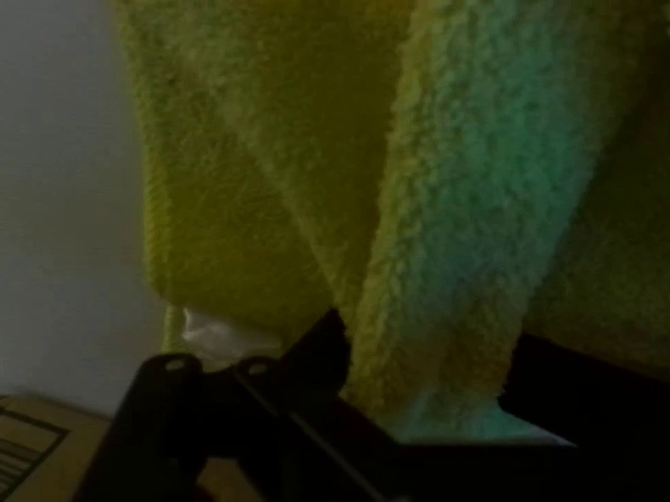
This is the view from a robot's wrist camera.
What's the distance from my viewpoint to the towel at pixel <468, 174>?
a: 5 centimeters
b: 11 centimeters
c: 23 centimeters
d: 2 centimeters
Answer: b
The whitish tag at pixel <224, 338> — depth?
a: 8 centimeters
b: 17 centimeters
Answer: b
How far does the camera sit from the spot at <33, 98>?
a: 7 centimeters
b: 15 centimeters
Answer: b
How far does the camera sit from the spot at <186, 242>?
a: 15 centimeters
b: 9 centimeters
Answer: a
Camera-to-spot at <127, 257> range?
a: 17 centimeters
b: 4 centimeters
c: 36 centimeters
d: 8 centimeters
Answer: a
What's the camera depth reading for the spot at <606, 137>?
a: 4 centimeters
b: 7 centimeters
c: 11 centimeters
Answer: c
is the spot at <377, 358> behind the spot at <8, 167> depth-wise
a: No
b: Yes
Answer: a
